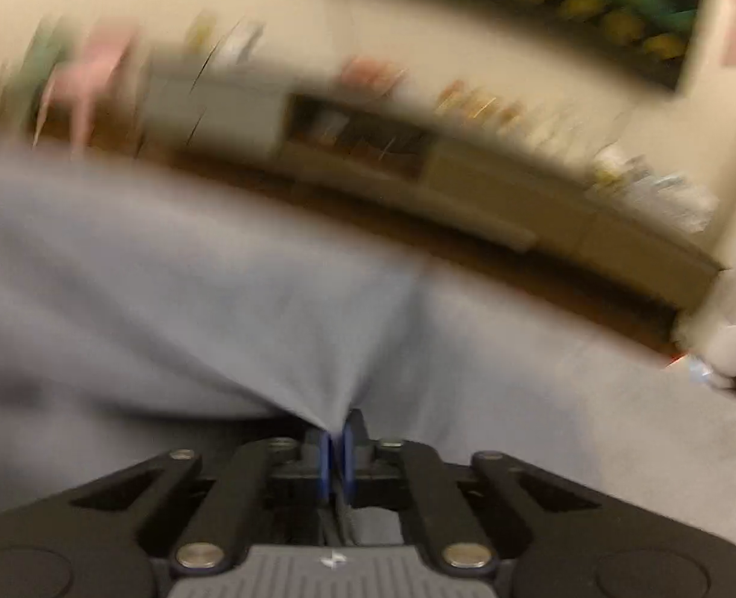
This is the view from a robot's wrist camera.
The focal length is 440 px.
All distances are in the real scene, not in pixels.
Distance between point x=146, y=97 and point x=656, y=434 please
6.1 feet.

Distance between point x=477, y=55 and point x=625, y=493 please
5.4 feet.

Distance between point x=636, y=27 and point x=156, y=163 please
6.5 feet.

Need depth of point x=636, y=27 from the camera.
4.0 feet.

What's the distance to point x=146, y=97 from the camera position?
4.8 feet.

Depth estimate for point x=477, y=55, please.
5.0 feet.

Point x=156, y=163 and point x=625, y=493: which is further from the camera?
Point x=156, y=163.

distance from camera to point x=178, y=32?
5.4 feet.

